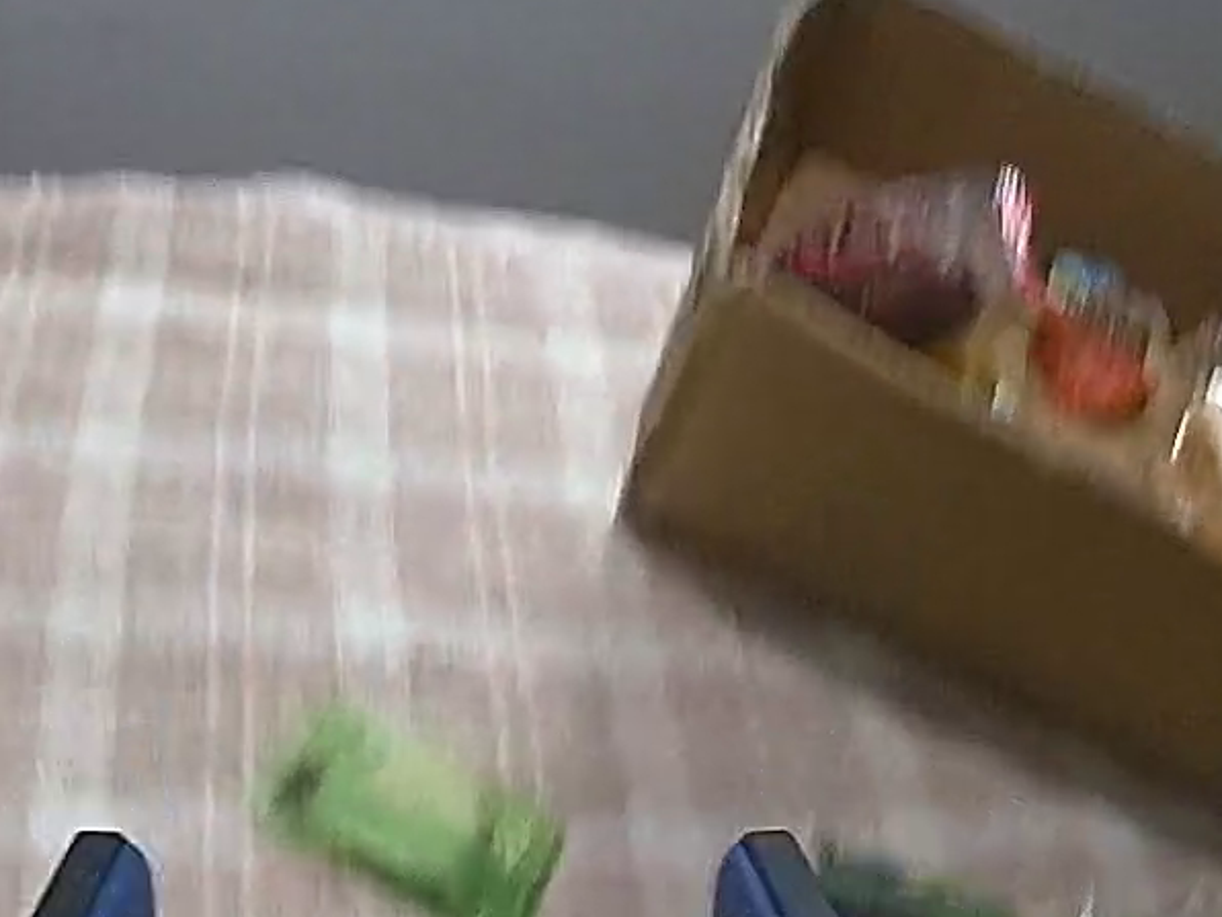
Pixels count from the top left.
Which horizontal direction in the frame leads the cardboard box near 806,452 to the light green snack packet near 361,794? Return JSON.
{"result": "left"}
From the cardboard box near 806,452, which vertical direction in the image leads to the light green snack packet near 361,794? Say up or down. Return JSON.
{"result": "down"}
